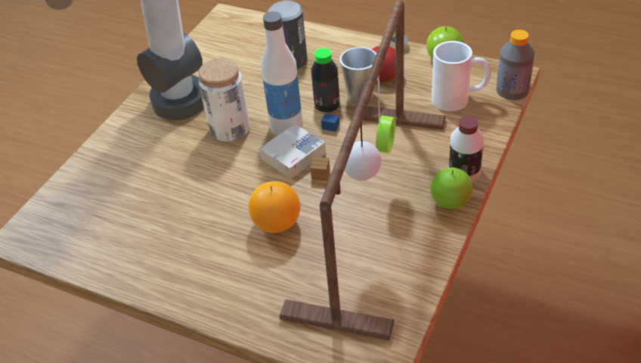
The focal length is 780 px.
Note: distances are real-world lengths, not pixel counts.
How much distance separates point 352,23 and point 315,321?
5.853 feet

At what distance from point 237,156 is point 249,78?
22.2cm

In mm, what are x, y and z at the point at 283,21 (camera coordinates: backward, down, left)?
(-1453, -296, 69)

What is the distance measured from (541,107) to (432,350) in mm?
922

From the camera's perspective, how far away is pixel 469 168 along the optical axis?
1264 millimetres

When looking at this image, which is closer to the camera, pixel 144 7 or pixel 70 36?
pixel 144 7

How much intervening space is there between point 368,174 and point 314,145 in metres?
0.247

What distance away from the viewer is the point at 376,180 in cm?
130.6

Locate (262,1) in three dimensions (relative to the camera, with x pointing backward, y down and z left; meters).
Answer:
(-2.859, -0.655, 0.211)

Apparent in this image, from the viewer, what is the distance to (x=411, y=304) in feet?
3.685

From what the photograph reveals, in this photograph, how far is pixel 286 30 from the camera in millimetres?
1467

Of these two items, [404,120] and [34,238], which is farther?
[404,120]

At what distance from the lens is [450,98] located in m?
1.397

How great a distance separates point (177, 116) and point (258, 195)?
32.8cm

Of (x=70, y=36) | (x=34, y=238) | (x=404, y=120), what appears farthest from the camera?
(x=70, y=36)

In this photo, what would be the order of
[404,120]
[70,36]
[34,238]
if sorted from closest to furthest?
1. [34,238]
2. [404,120]
3. [70,36]

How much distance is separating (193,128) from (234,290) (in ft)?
1.269

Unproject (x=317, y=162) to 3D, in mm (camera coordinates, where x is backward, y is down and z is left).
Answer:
(-1308, -32, 6)

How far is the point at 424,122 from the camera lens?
4.538ft

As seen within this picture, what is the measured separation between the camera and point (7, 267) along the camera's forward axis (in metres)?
1.252

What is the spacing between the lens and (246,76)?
153.4 centimetres

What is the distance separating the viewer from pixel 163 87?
4.579 feet
